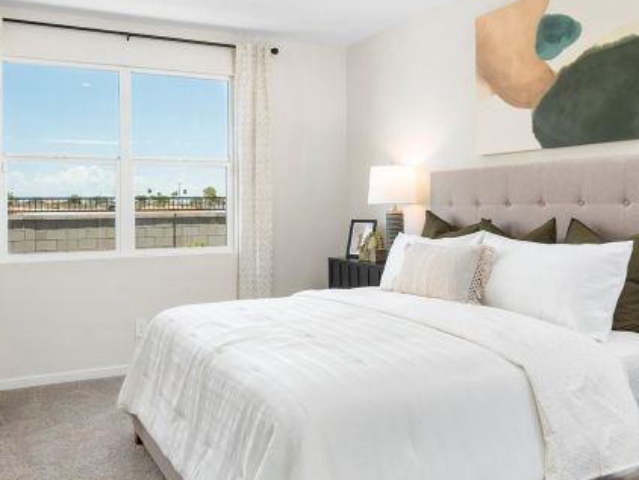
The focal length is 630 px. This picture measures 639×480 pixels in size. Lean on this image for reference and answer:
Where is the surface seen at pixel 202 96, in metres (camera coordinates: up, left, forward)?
(1.18, 0.96, 5.11)

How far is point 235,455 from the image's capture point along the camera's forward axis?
1941 millimetres

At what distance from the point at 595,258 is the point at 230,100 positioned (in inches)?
132

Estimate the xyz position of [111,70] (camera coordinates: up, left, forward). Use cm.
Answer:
(129, 158, 472)

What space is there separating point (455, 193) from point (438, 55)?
3.33 feet

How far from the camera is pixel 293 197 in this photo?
5362mm

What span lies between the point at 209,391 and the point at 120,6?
10.5 feet

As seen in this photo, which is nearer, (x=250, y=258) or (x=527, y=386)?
(x=527, y=386)

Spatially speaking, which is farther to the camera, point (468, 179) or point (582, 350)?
point (468, 179)

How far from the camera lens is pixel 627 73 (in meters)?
3.08

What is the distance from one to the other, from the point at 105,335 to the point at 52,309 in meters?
0.42

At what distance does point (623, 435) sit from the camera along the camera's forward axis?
7.12 feet

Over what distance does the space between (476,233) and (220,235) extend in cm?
237

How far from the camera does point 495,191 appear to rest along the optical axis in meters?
3.81

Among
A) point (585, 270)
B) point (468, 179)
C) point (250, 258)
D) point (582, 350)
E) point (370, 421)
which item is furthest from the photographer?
point (250, 258)

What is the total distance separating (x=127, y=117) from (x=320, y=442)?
12.2ft

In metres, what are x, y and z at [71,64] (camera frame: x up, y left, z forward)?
(1.29, 1.82, 4.57)

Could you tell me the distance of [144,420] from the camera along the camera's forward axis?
9.52 ft

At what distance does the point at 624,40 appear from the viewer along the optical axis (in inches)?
121

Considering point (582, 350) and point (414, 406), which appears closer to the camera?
point (414, 406)

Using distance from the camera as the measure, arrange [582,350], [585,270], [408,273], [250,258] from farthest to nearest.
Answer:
[250,258]
[408,273]
[585,270]
[582,350]

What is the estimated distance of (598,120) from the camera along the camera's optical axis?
3.22 m

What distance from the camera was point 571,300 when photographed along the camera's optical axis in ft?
8.79
